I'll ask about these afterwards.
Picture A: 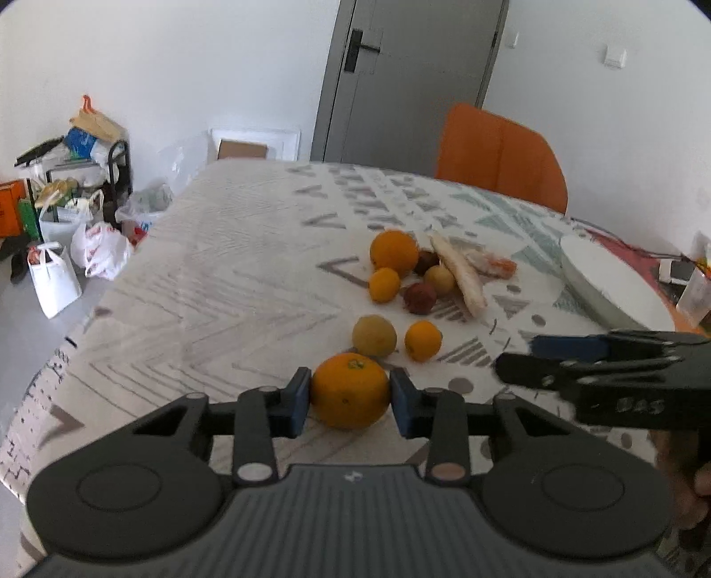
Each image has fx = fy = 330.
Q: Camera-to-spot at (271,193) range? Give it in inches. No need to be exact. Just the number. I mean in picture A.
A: 15
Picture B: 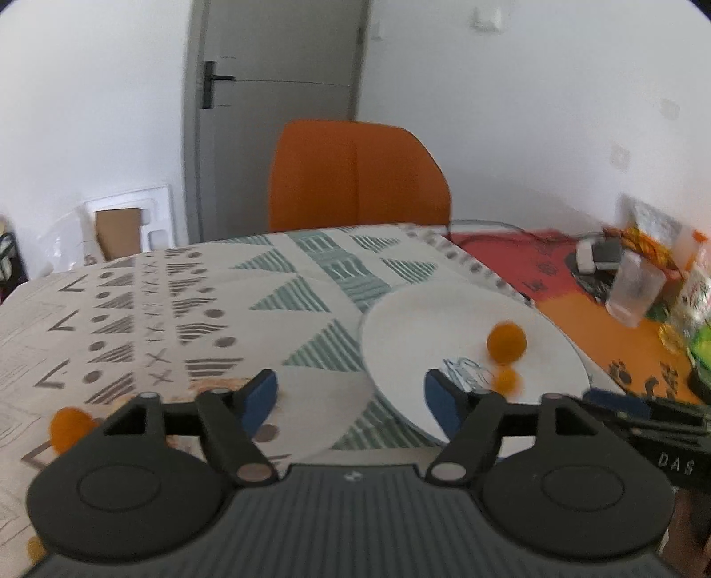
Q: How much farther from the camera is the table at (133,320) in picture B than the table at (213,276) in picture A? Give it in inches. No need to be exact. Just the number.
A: 2
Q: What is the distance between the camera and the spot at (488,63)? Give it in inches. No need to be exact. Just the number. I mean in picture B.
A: 32
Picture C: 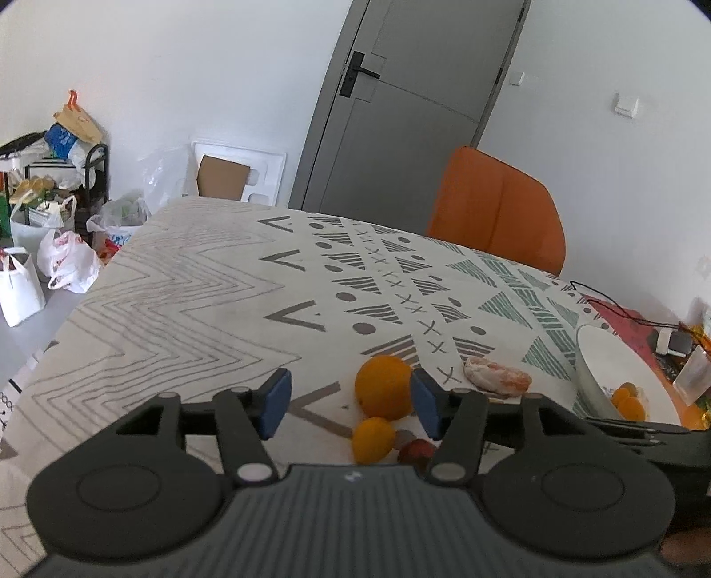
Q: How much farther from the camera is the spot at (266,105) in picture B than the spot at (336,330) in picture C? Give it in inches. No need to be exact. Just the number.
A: 43
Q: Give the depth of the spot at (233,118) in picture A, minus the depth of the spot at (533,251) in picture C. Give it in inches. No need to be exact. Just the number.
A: 23
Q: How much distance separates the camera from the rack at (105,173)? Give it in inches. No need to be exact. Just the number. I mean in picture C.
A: 48
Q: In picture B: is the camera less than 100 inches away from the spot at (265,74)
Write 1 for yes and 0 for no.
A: 1
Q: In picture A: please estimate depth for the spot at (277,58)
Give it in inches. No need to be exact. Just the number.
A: 49
